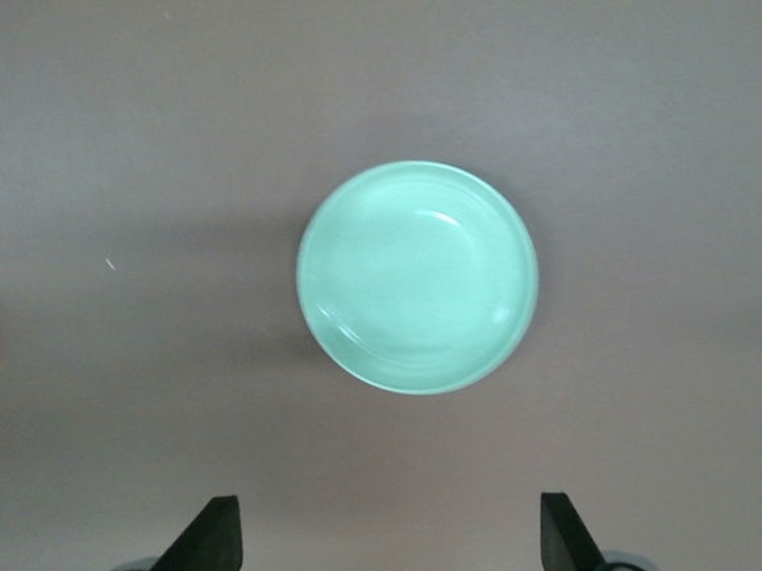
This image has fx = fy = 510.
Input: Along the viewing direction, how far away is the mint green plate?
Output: 18 in
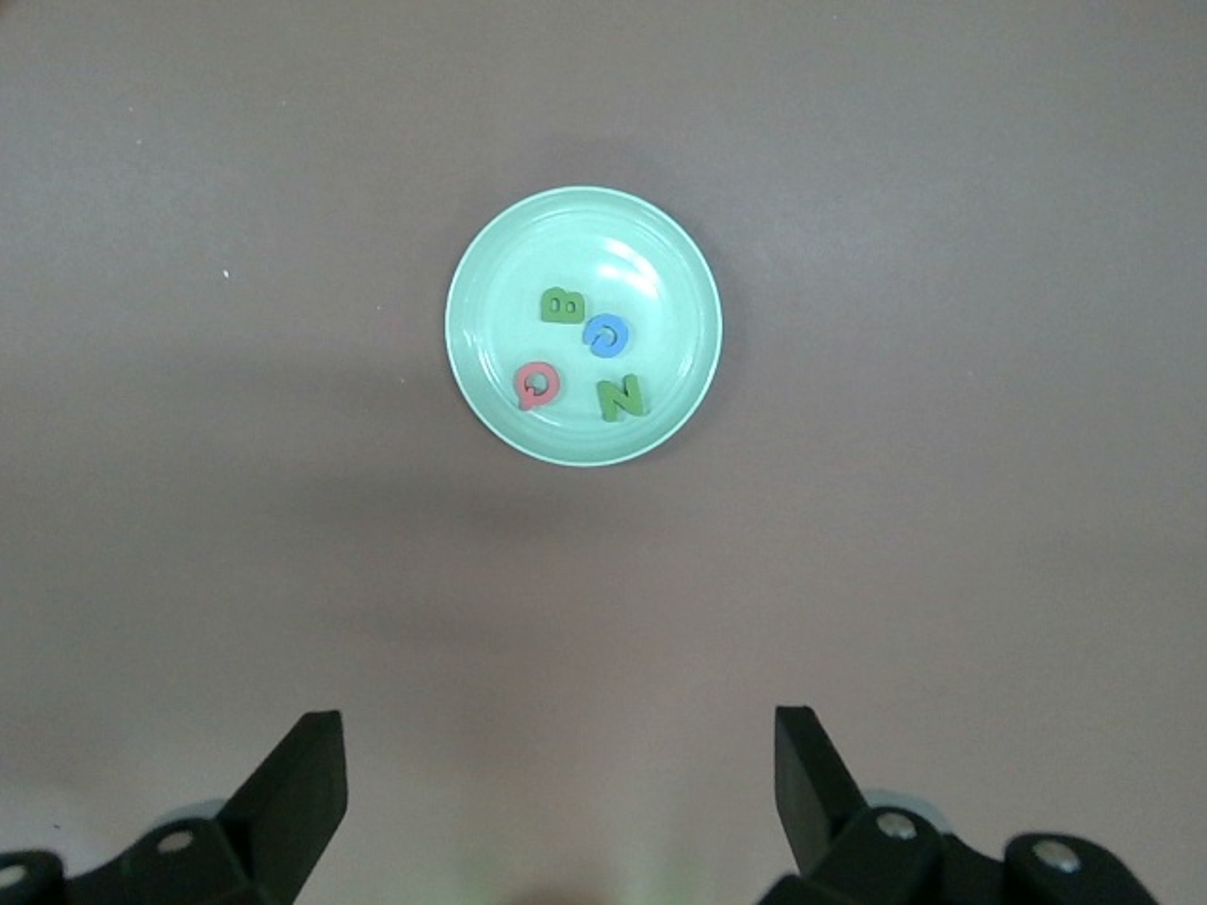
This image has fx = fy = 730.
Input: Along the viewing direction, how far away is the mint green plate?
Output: 21 in
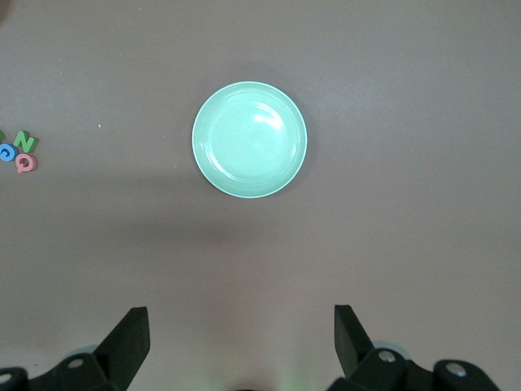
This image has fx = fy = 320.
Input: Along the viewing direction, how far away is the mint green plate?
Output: 22 in
